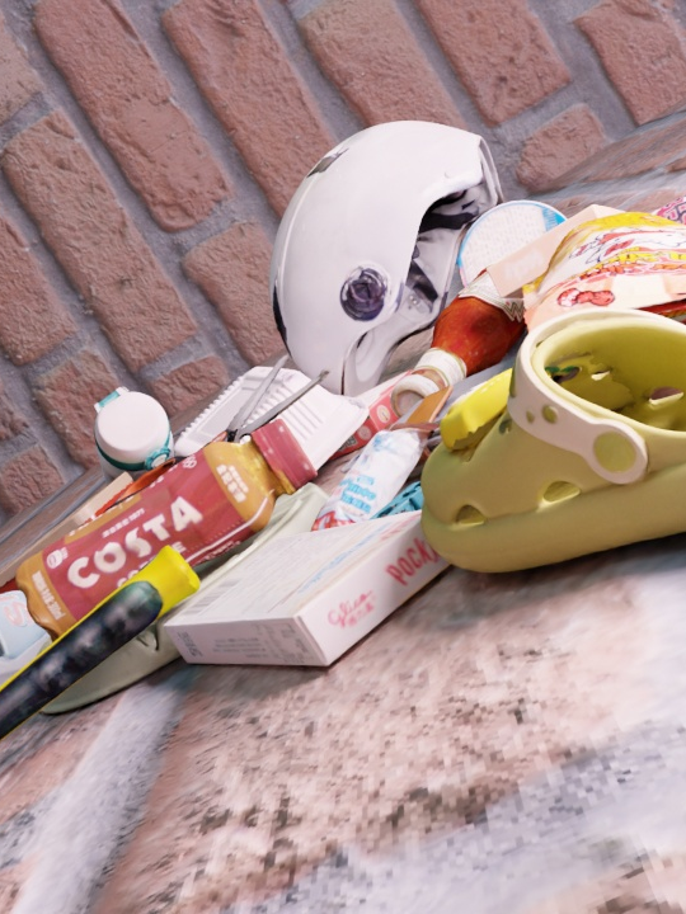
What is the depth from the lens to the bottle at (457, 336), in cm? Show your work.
Edge pixels: (512, 297), (399, 419)
True span across the line of sight ≈ 12.3 cm
Span in the image = √((512 - 399)² + (419 - 297)²) = 166 px
Focal length ≈ 1170 px
Distance from the camera = focal length × true span / span in the image = 1170 × 12.3 / 166 = 86.7 cm
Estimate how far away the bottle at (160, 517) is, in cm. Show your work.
Edge pixels: (28, 604), (302, 449)
True span across the line of sight ≈ 17.7 cm
Span in the image = √((302 - 28)² + (604 - 449)²) = 315 px
Distance from the camera = focal length × true span / span in the image = 1170 × 17.7 / 315 = 65.7 cm
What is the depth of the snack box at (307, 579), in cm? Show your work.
Edge pixels: (194, 663), (421, 512)
True span across the line of sight ≈ 12.8 cm
Span in the image = √((421 - 194)² + (663 - 512)²) = 273 px
Distance from the camera = focal length × true span / span in the image = 1170 × 12.8 / 273 = 54.9 cm
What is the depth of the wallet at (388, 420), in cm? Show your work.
Edge pixels: (334, 457), (515, 355)
True span across the line of sight ≈ 12.3 cm
Span in the image = √((515 - 334)² + (457 - 355)²) = 208 px
Distance from the camera = focal length × true span / span in the image = 1170 × 12.3 / 208 = 69.2 cm
